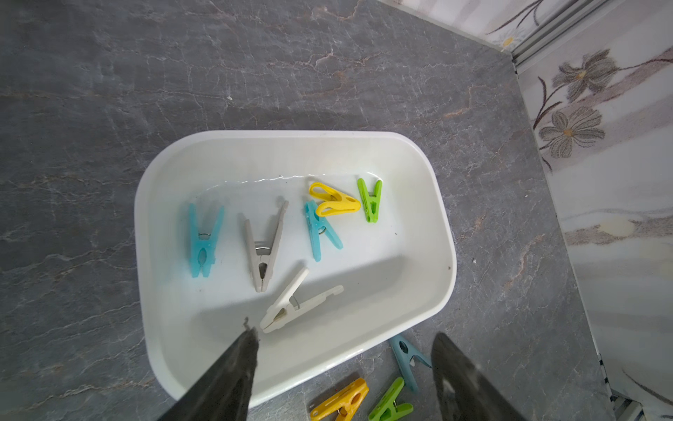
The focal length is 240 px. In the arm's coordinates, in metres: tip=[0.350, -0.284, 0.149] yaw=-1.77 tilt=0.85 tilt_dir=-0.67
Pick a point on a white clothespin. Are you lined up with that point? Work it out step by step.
White clothespin: pixel (281, 313)
Going straight down, the gripper lands at: (276, 308)
Offset right in the image ≈ 0.007 m
Offset up in the image ≈ -0.005 m
Image right, in the arm's axes = (cos(yaw), sin(yaw)) = (cos(-1.77), sin(-1.77)) = (-0.198, -0.980)
Image up, in the arm's axes = (-sin(yaw), cos(yaw)) = (0.980, -0.198)
Move = offset right × image right + offset up × image up = 0.007 × (-0.198, -0.980) + (-0.005) × (0.980, -0.198) = (-0.006, -0.006) m
Goal = tip + move = (0.350, -0.284) + (-0.006, -0.006) = (0.344, -0.290) m
Distance to move = √((-0.006)² + (-0.006)²) = 0.008 m
Lined up (within 0.02 m)? 0.008 < 0.02, so yes
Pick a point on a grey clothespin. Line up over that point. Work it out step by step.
Grey clothespin: pixel (263, 253)
Going straight down, the gripper lands at: (276, 308)
Offset right in the image ≈ -0.014 m
Offset up in the image ≈ 0.043 m
Image right, in the arm's axes = (cos(yaw), sin(yaw)) = (cos(-1.77), sin(-1.77)) = (-0.198, -0.980)
Image up, in the arm's axes = (-sin(yaw), cos(yaw)) = (0.980, -0.198)
Move = offset right × image right + offset up × image up = -0.014 × (-0.198, -0.980) + 0.043 × (0.980, -0.198) = (0.045, 0.005) m
Goal = tip + move = (0.350, -0.284) + (0.045, 0.005) = (0.395, -0.279) m
Distance to move = √(0.045² + 0.005²) = 0.045 m
Lined up before moving (within 0.02 m)? 0.045 ≥ 0.02, so no
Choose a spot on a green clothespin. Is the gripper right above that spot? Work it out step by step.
Green clothespin: pixel (370, 200)
Going straight down, the gripper lands at: (276, 308)
Offset right in the image ≈ 0.098 m
Offset up in the image ≈ 0.102 m
Image right, in the arm's axes = (cos(yaw), sin(yaw)) = (cos(-1.77), sin(-1.77)) = (-0.198, -0.980)
Image up, in the arm's axes = (-sin(yaw), cos(yaw)) = (0.980, -0.198)
Move = offset right × image right + offset up × image up = 0.098 × (-0.198, -0.980) + 0.102 × (0.980, -0.198) = (0.081, -0.116) m
Goal = tip + move = (0.350, -0.284) + (0.081, -0.116) = (0.431, -0.400) m
Distance to move = √(0.081² + (-0.116)²) = 0.141 m
Lined up (within 0.02 m)? 0.141 ≥ 0.02, so no
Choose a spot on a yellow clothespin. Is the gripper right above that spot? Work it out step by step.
Yellow clothespin: pixel (340, 204)
Going straight down, the gripper lands at: (276, 308)
Offset right in the image ≈ 0.054 m
Offset up in the image ≈ 0.091 m
Image right, in the arm's axes = (cos(yaw), sin(yaw)) = (cos(-1.77), sin(-1.77)) = (-0.198, -0.980)
Image up, in the arm's axes = (-sin(yaw), cos(yaw)) = (0.980, -0.198)
Move = offset right × image right + offset up × image up = 0.054 × (-0.198, -0.980) + 0.091 × (0.980, -0.198) = (0.078, -0.071) m
Goal = tip + move = (0.350, -0.284) + (0.078, -0.071) = (0.428, -0.355) m
Distance to move = √(0.078² + (-0.071)²) = 0.105 m
Lined up (within 0.02 m)? 0.105 ≥ 0.02, so no
